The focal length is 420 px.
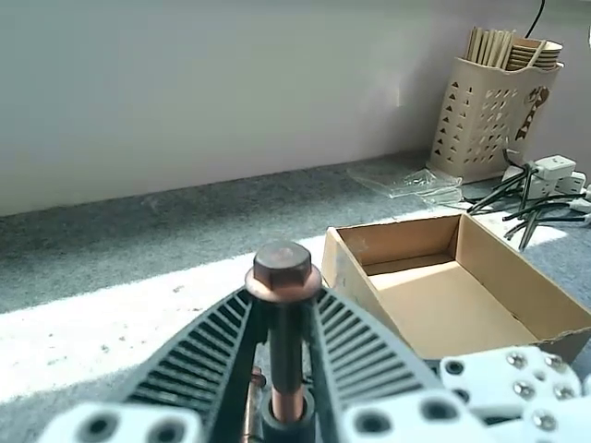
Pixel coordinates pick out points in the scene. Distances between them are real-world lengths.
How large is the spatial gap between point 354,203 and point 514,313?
8.58 inches

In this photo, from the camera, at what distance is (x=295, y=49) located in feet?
1.605

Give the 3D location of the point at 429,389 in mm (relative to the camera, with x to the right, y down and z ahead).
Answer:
(25, 31, 79)

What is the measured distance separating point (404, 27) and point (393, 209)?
245mm

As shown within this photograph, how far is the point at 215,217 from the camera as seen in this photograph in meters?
0.460

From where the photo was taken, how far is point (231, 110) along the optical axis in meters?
0.489

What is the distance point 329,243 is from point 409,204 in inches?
7.94

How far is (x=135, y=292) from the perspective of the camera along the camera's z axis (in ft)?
1.148

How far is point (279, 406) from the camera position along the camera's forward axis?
0.129 m

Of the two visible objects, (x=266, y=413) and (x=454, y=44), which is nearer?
(x=266, y=413)

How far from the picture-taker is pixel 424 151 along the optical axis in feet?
2.241

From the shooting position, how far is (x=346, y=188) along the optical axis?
54.8 cm

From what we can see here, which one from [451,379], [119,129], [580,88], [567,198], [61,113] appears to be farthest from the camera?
[580,88]

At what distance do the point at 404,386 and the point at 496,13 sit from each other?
69.0cm

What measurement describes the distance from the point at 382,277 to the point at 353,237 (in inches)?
1.97

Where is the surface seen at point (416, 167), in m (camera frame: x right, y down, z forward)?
(0.181, -0.082, 0.623)

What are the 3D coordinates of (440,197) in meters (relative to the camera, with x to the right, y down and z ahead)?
(0.182, -0.030, 0.524)

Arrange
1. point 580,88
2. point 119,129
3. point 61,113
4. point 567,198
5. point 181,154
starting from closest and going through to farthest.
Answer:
point 61,113, point 119,129, point 181,154, point 567,198, point 580,88

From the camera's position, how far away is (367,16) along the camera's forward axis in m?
0.512

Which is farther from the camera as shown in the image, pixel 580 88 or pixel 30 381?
pixel 580 88

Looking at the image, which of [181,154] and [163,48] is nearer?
[163,48]

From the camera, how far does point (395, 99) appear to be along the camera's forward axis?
0.605m

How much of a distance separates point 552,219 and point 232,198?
396 mm
